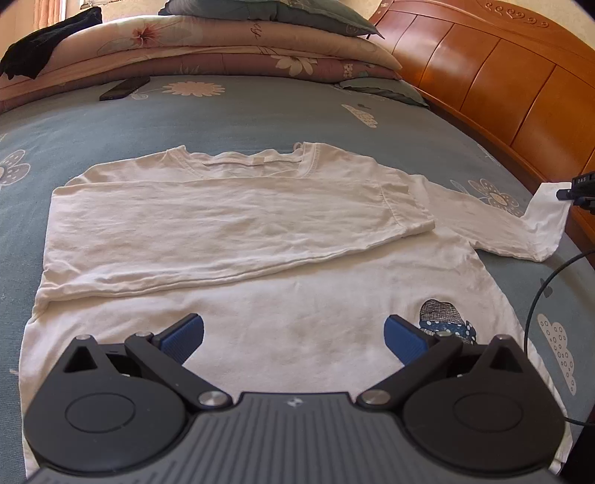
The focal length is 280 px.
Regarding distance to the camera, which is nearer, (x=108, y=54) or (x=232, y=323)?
(x=232, y=323)

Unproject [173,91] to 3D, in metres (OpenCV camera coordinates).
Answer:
(-0.271, -0.359, 0.505)

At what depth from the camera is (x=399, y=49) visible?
3.350 feet

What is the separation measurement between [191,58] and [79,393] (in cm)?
85.4

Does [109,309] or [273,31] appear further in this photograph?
[273,31]

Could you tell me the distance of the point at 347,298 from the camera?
220 mm

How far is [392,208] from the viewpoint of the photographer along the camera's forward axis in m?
0.316

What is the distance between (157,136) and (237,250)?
0.250 metres

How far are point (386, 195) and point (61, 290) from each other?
35.5 centimetres

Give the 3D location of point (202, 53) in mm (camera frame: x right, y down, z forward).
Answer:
(-264, -571, 618)

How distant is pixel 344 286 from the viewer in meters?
0.228

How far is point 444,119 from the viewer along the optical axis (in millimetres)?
884

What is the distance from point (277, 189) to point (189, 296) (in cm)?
16.4

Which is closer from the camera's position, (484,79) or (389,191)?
(389,191)

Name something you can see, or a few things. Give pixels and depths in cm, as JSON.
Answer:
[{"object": "blue bedsheet", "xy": [223, 119], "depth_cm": 42.2}, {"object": "white long-sleeved shirt", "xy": [260, 298], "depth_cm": 20.4}]

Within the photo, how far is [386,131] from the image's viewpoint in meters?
0.542

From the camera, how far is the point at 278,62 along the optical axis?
0.718 metres

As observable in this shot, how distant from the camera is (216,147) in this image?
35.1 cm
